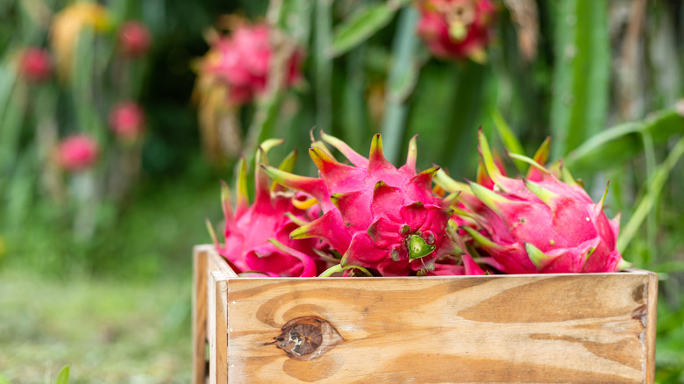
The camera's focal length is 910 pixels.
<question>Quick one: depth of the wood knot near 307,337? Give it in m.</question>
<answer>Around 0.55 m</answer>
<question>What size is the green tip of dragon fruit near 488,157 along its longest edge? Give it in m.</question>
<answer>Around 0.04 m</answer>
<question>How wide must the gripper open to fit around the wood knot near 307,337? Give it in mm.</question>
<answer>Around 27 mm</answer>
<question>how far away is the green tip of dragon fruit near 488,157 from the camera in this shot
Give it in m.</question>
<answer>Around 0.61 m</answer>
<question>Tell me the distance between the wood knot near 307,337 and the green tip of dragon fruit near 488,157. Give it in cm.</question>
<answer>Around 17 cm</answer>
